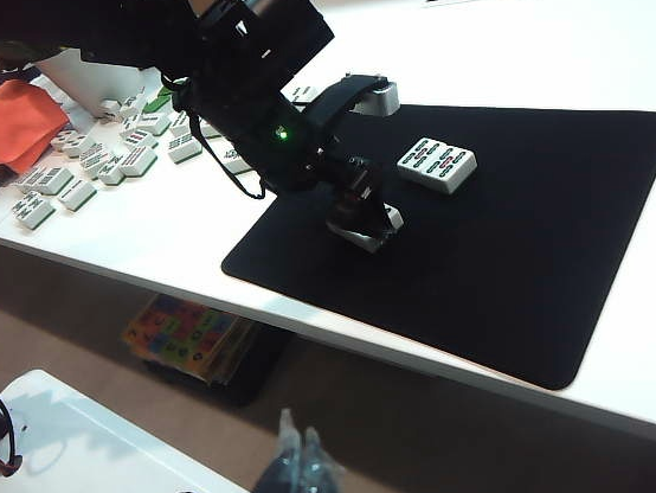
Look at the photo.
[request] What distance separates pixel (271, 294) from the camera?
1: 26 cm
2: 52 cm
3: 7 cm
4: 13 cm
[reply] 2: 52 cm
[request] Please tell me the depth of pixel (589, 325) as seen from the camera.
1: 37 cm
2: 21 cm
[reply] 1: 37 cm
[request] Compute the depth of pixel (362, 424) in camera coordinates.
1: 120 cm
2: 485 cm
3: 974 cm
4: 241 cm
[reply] 1: 120 cm
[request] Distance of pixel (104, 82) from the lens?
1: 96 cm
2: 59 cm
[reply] 1: 96 cm
